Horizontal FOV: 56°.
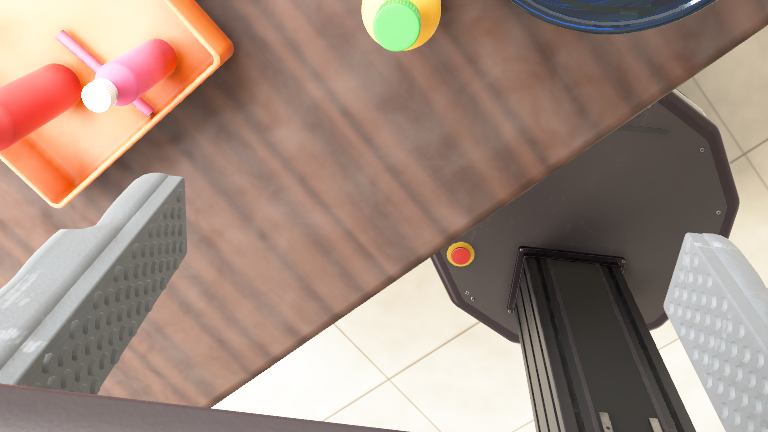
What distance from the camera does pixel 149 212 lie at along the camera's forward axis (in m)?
0.143

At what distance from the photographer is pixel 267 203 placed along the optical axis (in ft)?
2.277

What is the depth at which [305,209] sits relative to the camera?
694 millimetres

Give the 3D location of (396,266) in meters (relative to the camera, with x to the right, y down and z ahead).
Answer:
(0.012, 0.050, 0.714)

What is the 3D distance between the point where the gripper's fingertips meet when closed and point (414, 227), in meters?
0.531

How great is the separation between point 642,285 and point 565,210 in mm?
200

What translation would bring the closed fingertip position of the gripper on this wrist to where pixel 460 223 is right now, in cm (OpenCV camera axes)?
(6.3, 0.1, 52.6)

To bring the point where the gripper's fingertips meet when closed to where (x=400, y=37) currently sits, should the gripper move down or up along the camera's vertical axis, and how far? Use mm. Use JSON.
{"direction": "up", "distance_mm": 110}

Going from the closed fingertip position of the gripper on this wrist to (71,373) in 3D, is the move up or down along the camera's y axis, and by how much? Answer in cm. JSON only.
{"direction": "down", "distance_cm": 1.8}

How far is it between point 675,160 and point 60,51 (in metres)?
0.907

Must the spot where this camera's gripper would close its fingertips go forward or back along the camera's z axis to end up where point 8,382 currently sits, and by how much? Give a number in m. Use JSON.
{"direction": "back", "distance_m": 0.067}

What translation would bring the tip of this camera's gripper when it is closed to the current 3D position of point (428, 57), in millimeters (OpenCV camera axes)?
(28, -143, 461)

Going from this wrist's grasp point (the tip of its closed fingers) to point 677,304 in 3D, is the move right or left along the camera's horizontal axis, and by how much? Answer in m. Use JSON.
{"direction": "right", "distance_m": 0.054}

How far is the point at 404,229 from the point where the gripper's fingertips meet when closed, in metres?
0.533

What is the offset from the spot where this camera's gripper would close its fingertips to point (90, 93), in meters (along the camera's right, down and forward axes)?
(-0.220, -0.094, 0.353)

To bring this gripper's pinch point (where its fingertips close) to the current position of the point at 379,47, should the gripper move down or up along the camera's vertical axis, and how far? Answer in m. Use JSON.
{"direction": "up", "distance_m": 0.152}

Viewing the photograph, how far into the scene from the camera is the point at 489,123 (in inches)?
25.41

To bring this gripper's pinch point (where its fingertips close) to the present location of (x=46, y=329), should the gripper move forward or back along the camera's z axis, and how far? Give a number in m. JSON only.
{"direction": "back", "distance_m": 0.056}

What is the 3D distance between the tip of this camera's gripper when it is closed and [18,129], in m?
0.489

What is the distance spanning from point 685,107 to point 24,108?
36.70 inches
